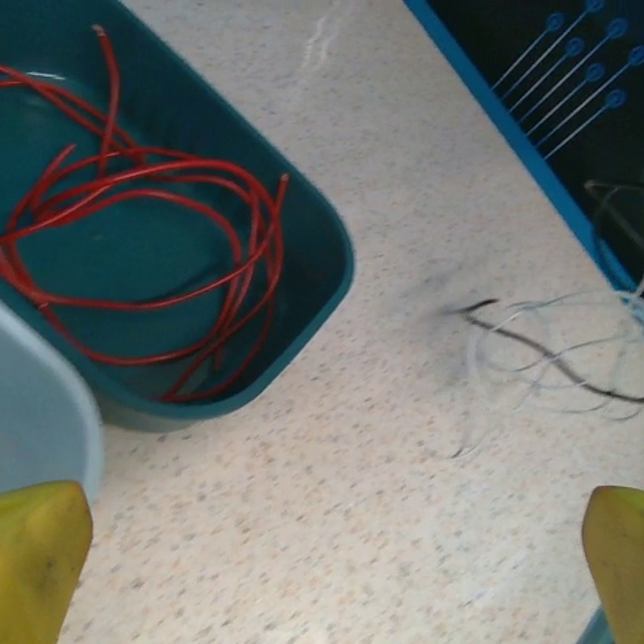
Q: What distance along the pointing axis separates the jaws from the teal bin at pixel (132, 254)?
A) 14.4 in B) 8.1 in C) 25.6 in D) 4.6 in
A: B
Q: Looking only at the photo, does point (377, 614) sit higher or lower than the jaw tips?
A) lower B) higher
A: A
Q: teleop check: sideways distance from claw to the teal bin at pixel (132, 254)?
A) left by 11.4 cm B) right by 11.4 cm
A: A
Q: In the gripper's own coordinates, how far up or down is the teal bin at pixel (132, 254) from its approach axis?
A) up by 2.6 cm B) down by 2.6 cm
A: B
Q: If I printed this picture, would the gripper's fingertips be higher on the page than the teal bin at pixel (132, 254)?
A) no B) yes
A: A
